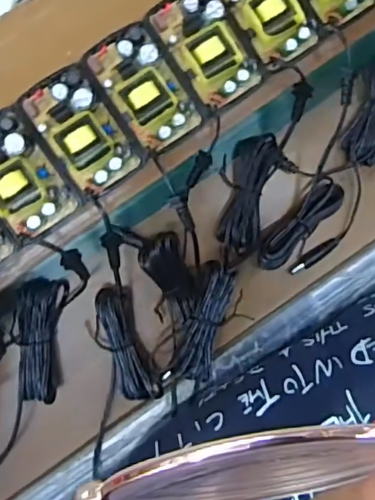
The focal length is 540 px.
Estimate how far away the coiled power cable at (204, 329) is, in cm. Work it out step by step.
Endpoints: (223, 263), (188, 379)
True span ≈ 7.8 cm
Apparent span = √((223 - 188)² + (379 - 263)²) = 121 px
Distance = focal length × true span / apparent span = 540 × 7.8 / 121 = 34.8 cm
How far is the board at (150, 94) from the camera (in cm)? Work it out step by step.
Endpoints: (110, 36), (178, 140)
True span ≈ 6.9 cm
Apparent span = √((178 - 110)² + (140 - 36)²) = 124 px
Distance = focal length × true span / apparent span = 540 × 6.9 / 124 = 30.0 cm
